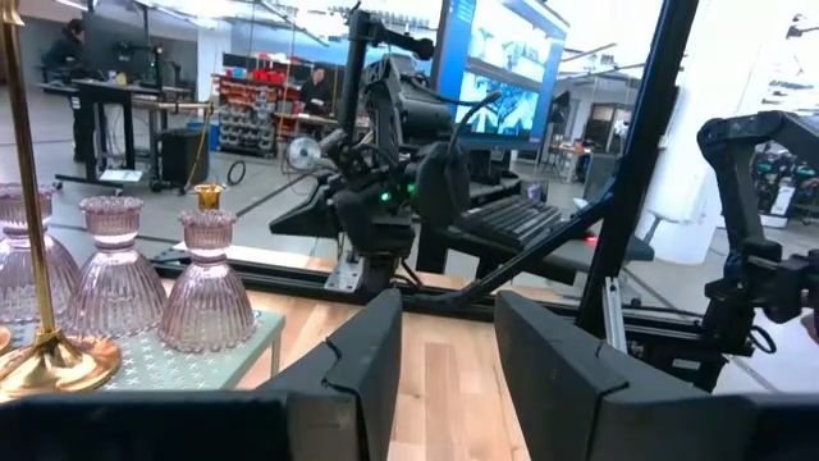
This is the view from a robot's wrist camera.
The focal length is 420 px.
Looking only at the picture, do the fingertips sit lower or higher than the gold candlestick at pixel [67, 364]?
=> Higher.
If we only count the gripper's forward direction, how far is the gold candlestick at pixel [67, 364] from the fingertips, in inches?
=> 4.2in.
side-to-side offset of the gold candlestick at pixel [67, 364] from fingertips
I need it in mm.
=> 217mm to the left.
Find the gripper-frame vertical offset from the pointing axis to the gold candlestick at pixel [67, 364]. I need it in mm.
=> 101mm down.
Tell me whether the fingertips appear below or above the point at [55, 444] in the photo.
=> Above.
